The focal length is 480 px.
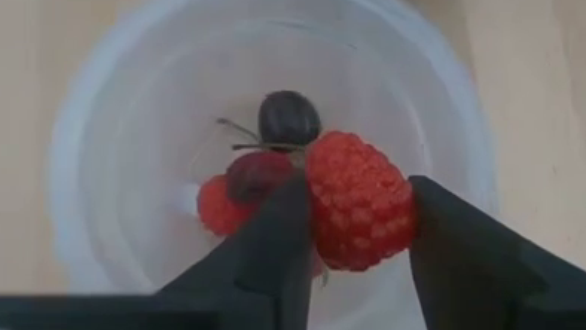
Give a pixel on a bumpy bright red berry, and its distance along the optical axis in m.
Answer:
(359, 199), 0.094 m

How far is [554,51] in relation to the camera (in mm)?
219

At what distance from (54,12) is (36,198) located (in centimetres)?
7.6

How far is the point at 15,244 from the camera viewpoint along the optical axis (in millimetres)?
186

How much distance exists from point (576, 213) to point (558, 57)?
7.1cm

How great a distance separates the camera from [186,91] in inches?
5.96

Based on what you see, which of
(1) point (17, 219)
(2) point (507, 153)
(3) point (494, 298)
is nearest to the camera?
(3) point (494, 298)

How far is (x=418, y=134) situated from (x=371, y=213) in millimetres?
57

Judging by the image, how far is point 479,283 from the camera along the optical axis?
66mm

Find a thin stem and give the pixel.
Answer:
[258,146]

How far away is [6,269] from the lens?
184mm

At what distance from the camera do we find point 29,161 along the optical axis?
190 mm

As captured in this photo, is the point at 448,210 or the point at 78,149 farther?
the point at 78,149

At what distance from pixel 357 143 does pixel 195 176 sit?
98mm

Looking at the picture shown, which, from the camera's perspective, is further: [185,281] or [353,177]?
[353,177]

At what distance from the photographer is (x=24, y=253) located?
7.31 inches

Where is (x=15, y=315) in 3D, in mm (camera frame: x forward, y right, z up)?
(38, -21, -11)

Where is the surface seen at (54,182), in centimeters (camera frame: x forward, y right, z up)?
(11.4, -5.5, -0.4)

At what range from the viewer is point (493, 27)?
21.7cm

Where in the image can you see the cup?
[127, 113]
